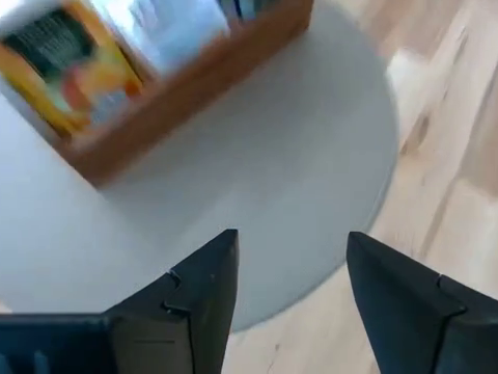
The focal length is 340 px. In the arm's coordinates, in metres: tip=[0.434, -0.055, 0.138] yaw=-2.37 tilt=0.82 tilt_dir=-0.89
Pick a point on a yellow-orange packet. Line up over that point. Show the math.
Yellow-orange packet: at (60, 62)
Spot straight below the gripper: (266, 305)
Offset right in the image ≈ -0.141 m
Offset up in the image ≈ 0.139 m
Image right, in the arm's axes = (cos(yaw), sin(yaw)) = (cos(-2.37), sin(-2.37)) = (-0.717, -0.697)
Image up, in the arm's axes = (-sin(yaw), cos(yaw)) = (0.697, -0.717)
Move = offset right × image right + offset up × image up = -0.141 × (-0.717, -0.697) + 0.139 × (0.697, -0.717) = (0.198, -0.001) m
New position = tip + move = (0.434, -0.055) + (0.198, -0.001) = (0.632, -0.056) m
Length of the move = √(0.198² + (-0.001)²) = 0.198 m
Lined up already (within 0.02 m)? 0.198 ≥ 0.02, so no
